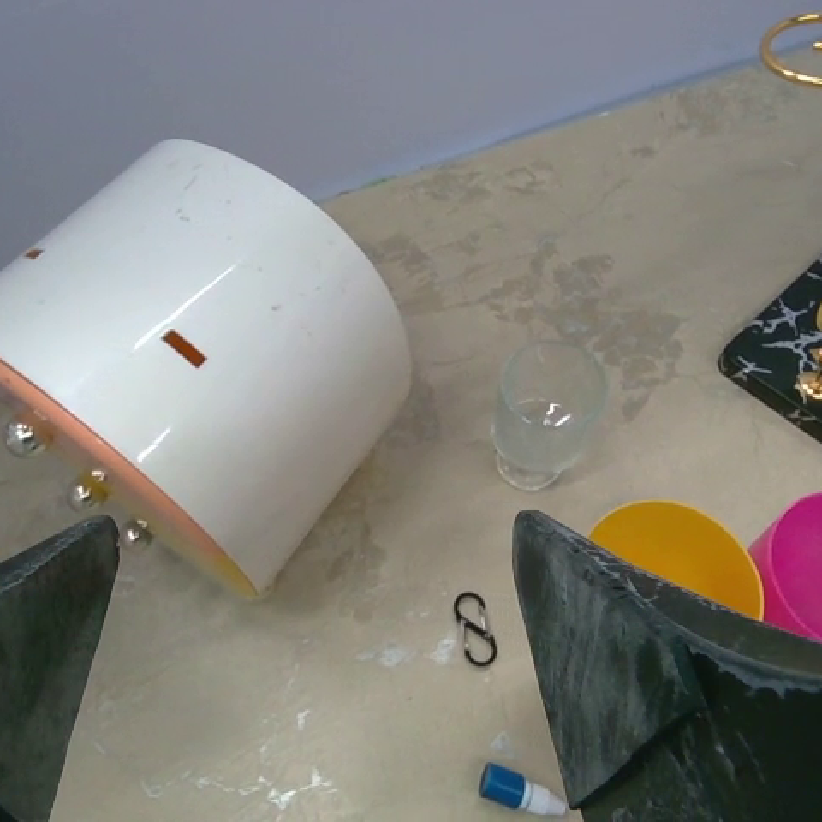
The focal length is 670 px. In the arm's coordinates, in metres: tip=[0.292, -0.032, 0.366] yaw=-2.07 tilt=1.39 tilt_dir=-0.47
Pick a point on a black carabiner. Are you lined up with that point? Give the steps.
Black carabiner: pixel (476, 627)
Where the gripper would land if lowered straight down: (396, 727)
Offset right in the picture: about 0.059 m
Offset up in the picture: about 0.063 m
Picture right, in the arm's axes = (cos(yaw), sin(yaw)) = (cos(-2.07), sin(-2.07)) = (-0.479, -0.878)
Picture up, in the arm's axes = (-sin(yaw), cos(yaw)) = (0.878, -0.479)
Move = offset right * picture right + offset up * picture up = 0.059 * (-0.479, -0.878) + 0.063 * (0.878, -0.479) = (0.027, -0.082) m
Goal = tip + move = (0.292, -0.032) + (0.027, -0.082) = (0.319, -0.114) m
Distance to move = sqrt(0.027^2 + (-0.082)^2) = 0.086 m
Lined up (within 0.02 m)? 0.086 >= 0.02, so no
